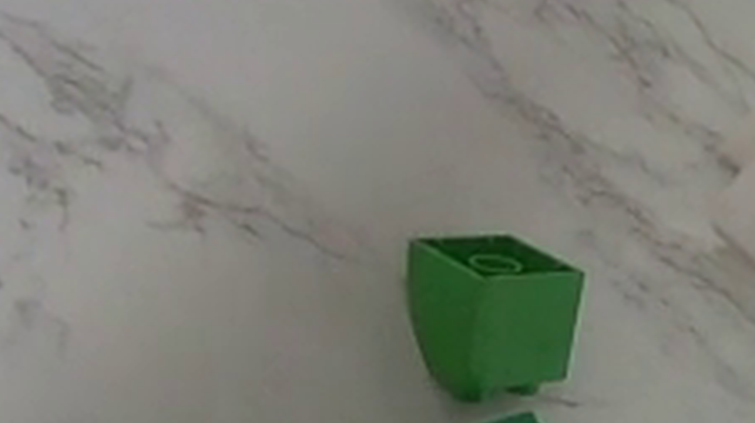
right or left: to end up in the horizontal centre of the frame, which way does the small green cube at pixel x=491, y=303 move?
left

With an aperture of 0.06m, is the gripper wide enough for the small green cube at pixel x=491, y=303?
yes

